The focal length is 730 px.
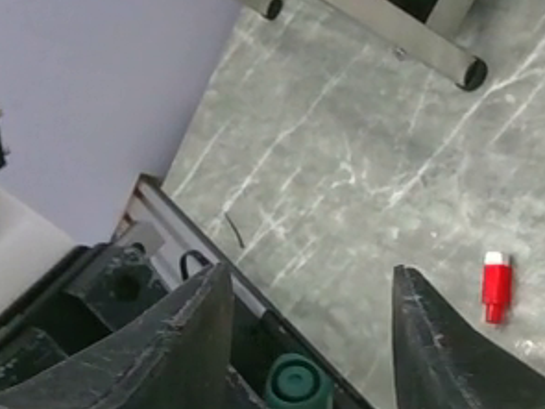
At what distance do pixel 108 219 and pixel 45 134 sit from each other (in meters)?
0.119

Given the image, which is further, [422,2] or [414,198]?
[414,198]

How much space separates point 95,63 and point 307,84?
22.6 cm

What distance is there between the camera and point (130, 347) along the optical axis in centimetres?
10.1

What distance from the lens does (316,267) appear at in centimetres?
54.9

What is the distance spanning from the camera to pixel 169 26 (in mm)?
731

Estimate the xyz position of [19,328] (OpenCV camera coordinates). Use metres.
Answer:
(-0.066, 0.033, 0.197)

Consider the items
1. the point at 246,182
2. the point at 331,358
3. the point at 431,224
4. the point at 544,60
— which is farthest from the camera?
the point at 246,182

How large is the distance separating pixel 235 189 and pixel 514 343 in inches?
12.67

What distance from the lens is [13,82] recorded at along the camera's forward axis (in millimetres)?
685

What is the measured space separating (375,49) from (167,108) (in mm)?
284

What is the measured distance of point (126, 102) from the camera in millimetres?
744

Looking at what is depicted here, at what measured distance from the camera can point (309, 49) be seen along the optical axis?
2.042ft

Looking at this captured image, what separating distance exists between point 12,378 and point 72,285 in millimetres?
29

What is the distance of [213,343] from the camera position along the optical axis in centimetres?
12.7

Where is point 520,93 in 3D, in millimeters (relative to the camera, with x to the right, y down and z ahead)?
(154, -69, 440)

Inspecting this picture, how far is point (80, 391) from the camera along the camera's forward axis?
8.6 cm

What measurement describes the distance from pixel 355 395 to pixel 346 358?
0.088ft

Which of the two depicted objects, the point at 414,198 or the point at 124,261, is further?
the point at 414,198

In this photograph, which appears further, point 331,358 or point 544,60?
point 331,358

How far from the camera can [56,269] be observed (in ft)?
0.711

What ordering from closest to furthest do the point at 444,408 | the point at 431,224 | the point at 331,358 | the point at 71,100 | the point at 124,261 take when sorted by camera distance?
the point at 444,408 < the point at 124,261 < the point at 431,224 < the point at 331,358 < the point at 71,100

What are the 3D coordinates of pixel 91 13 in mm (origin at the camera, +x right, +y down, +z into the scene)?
(-168, -178, 691)
